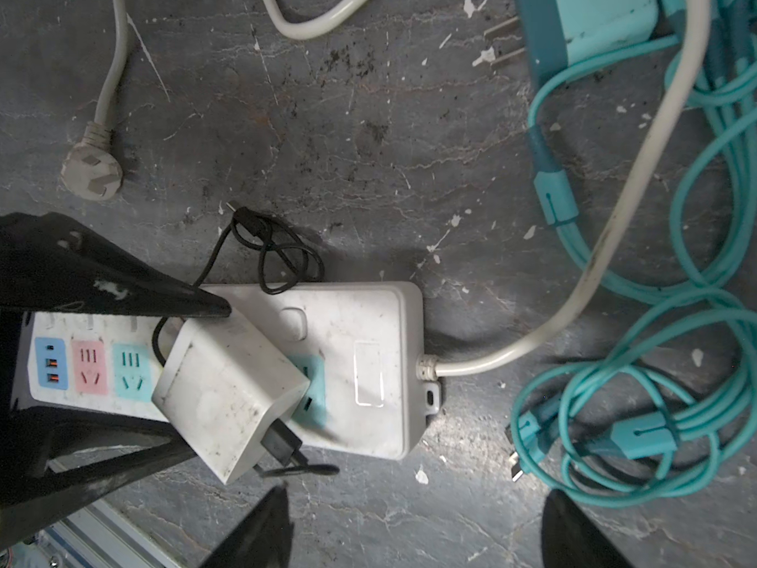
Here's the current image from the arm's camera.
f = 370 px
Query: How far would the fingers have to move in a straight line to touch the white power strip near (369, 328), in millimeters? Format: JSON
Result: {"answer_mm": 89}
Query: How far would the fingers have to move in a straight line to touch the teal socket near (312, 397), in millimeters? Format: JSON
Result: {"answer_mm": 107}
